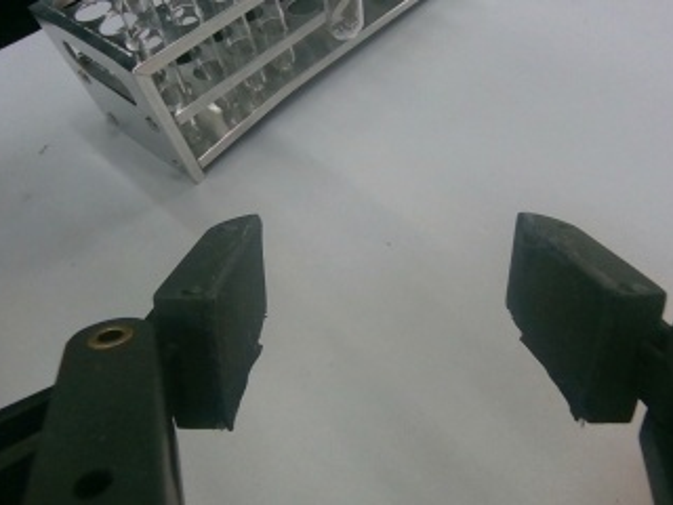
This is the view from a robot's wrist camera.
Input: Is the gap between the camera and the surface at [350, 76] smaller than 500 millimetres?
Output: Yes
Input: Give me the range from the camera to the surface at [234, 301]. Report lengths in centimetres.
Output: 8.3
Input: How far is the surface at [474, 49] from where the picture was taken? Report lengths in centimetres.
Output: 28.9
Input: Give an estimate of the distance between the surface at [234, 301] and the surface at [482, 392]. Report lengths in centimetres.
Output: 12.3
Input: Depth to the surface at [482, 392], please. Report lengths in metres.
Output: 0.171
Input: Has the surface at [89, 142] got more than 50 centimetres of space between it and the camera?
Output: No
